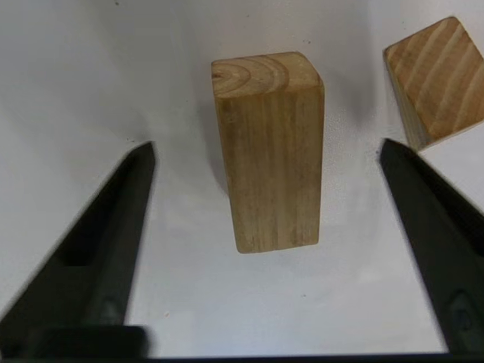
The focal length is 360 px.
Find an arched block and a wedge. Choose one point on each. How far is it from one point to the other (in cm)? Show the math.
Arched block: pixel (268, 175), depth ≈ 10.3 cm
Wedge: pixel (445, 81), depth ≈ 11.2 cm
Offset across the image ≈ 6.4 cm
Depth offset = 11.2 - 10.3 = 0.9 cm
Straight-line distance = √(offset across the image² + depth offset²) = √(6.4² + 0.9²) = 6.5 cm
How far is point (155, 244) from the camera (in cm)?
16.1
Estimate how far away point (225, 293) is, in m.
0.186
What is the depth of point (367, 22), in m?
0.113
